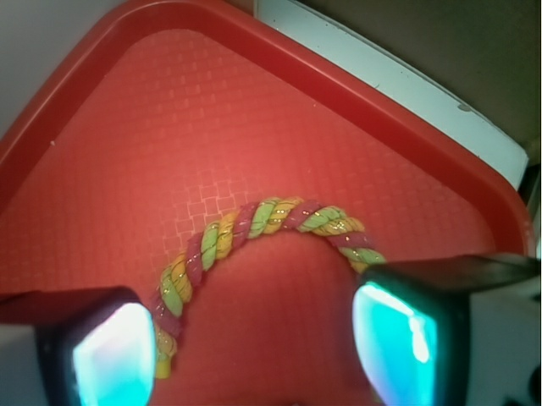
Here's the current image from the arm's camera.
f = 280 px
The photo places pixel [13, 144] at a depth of 143 millimetres.
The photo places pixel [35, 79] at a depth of 142 millimetres.
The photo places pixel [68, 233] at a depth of 152 millimetres.
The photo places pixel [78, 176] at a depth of 157 millimetres.
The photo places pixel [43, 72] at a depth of 143 millimetres.
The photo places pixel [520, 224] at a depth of 144 millimetres.
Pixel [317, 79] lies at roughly 158 millimetres from the camera.
